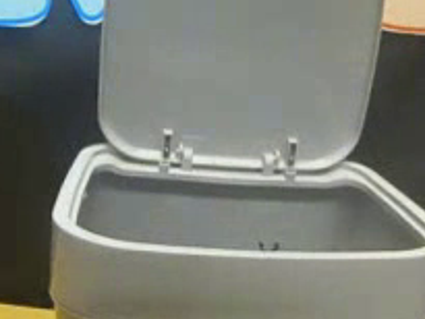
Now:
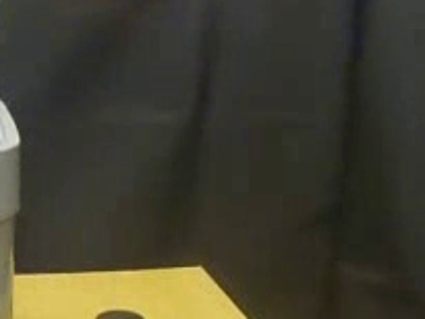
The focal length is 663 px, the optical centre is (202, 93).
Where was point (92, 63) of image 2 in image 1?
[398, 108]
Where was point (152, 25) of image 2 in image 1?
out of view
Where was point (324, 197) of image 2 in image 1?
out of view
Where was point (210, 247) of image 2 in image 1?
out of view
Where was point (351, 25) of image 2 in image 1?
out of view
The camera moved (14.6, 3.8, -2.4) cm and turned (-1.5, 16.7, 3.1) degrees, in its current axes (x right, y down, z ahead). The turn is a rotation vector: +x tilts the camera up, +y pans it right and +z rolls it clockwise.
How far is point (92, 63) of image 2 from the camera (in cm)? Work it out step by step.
In image 1: (398, 108)
Lens distortion: too large to triangulate
Depth ≈ 84.5 cm
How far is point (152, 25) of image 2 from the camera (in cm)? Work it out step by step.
In image 1: out of view, so can't triangulate
Depth ≈ 87.7 cm
